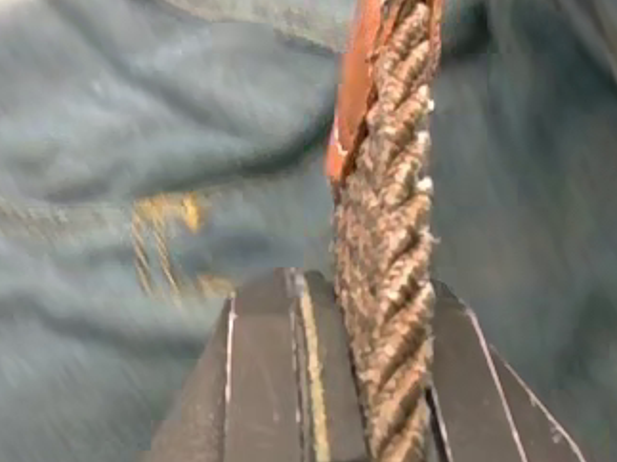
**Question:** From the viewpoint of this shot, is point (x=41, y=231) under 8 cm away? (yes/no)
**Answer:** No.

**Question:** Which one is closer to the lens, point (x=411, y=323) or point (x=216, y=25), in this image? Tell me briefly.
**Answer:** For point (x=411, y=323) versus point (x=216, y=25), closer to the camera is point (x=411, y=323).

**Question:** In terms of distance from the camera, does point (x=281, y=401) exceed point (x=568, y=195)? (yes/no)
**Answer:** No.

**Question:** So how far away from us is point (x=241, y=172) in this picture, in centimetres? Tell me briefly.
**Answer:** From the viewpoint of this photo, point (x=241, y=172) is 19.6 cm away.

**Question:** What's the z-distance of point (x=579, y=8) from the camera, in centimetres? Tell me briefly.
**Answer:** Along the camera's viewing axis, point (x=579, y=8) is 19.8 cm out.

